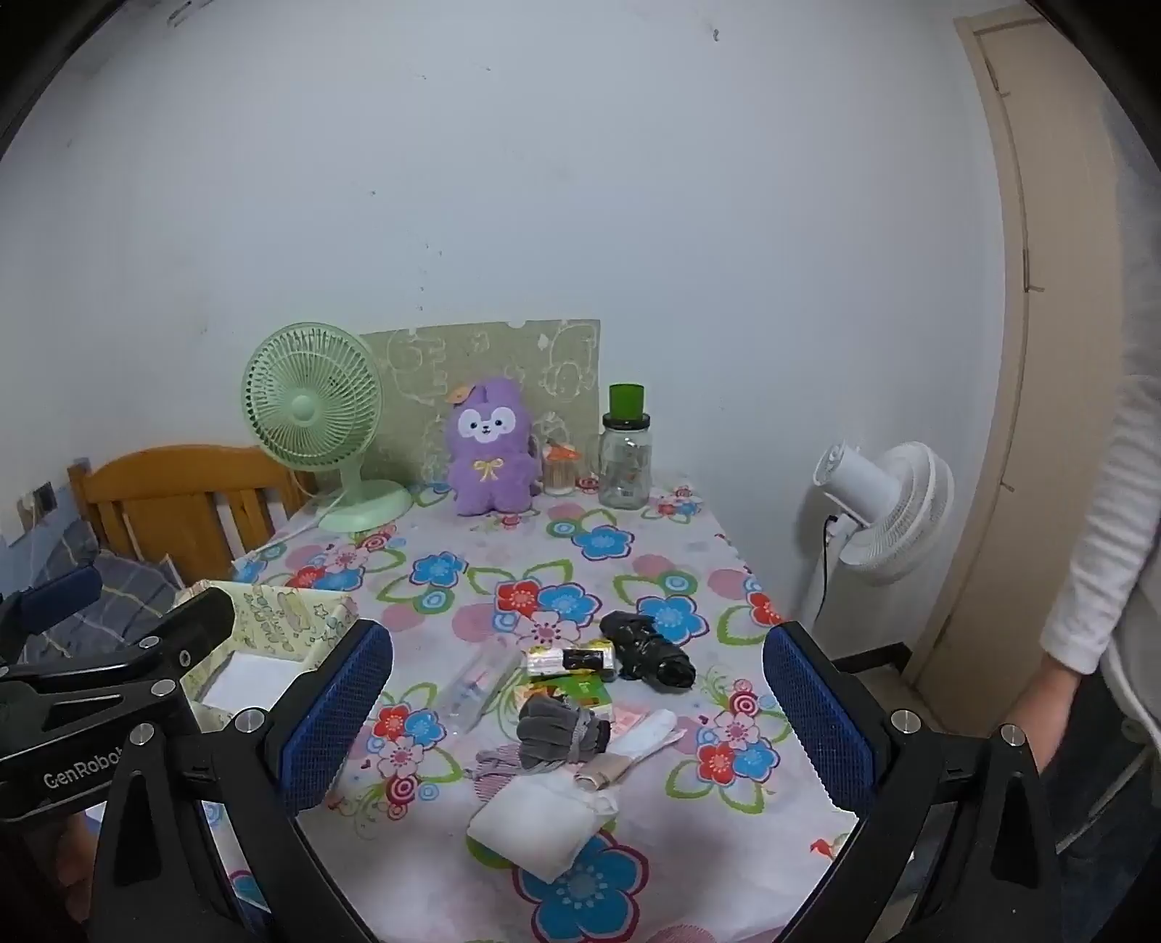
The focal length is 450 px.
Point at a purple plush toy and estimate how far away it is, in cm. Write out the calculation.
Location: (490, 427)
Endpoints: (448, 447), (527, 444)
Span in pixels = √((527 − 448)² + (447 − 444)²) = 79 px
Physical span ≈ 12.6 cm
Depth = focal length × physical span ÷ span in pixels = 450 × 12.6 ÷ 79 = 71.8 cm
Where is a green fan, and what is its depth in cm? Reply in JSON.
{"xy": [312, 387], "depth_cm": 50.2}
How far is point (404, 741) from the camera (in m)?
0.305
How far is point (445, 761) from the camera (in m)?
0.292
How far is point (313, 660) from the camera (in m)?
0.262
